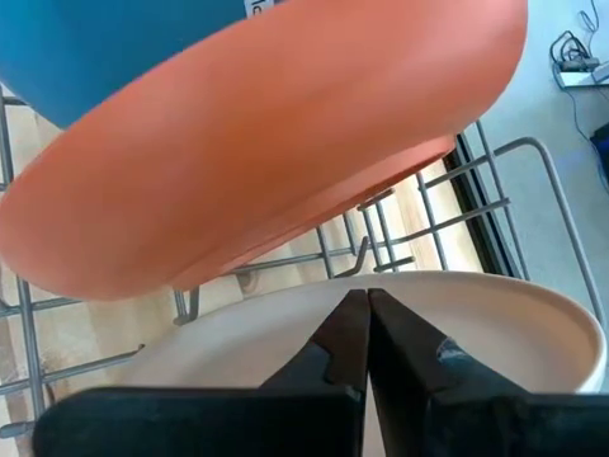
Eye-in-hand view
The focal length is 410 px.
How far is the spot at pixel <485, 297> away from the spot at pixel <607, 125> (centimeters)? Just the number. 247.1
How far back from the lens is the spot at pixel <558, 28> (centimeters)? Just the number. 221.6
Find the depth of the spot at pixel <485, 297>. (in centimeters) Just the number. 18.9
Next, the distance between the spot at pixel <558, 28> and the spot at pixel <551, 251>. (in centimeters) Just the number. 137.8
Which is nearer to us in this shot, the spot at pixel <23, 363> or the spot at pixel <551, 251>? spot at pixel <23, 363>
